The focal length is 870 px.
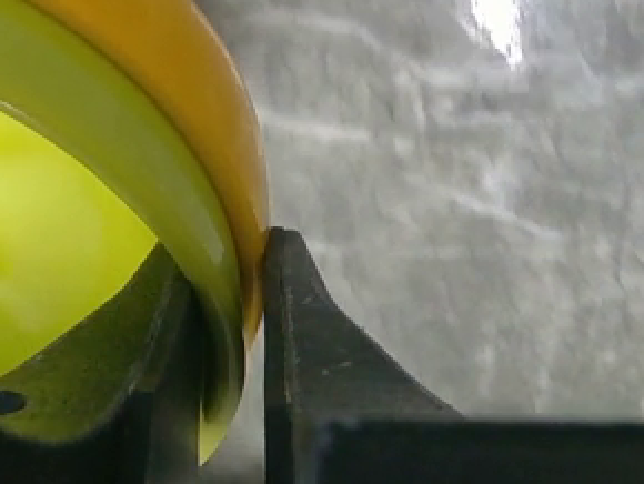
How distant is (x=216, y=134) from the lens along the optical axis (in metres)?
0.124

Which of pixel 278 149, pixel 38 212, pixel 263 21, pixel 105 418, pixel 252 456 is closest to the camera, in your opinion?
pixel 252 456

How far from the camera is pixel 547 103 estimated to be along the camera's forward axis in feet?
0.727

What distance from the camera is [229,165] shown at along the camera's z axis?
0.125 meters

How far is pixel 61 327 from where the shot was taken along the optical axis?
0.548 ft

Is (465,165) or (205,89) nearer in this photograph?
(205,89)

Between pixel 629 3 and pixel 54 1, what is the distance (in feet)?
0.497

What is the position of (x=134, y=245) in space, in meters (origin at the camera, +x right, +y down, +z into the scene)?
(-0.035, 0.000, 0.163)

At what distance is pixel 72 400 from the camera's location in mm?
77

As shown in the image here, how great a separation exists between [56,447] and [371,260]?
0.207 meters

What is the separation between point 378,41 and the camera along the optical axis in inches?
8.20

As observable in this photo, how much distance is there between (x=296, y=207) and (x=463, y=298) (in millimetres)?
59

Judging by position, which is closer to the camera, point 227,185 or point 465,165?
point 227,185

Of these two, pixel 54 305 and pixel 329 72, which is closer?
pixel 54 305

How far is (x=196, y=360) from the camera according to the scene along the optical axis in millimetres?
98

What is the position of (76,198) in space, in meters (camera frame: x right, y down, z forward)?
(-0.047, -0.008, 0.163)

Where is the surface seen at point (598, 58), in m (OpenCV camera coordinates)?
(0.068, -0.046, 0.215)

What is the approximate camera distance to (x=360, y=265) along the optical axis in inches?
9.77

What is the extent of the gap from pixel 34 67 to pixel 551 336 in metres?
0.205

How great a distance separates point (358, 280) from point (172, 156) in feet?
0.472

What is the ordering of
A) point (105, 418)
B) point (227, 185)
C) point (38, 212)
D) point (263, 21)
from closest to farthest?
point (105, 418) → point (227, 185) → point (38, 212) → point (263, 21)

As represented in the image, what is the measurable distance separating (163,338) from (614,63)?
0.160 metres

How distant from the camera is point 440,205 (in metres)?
0.238
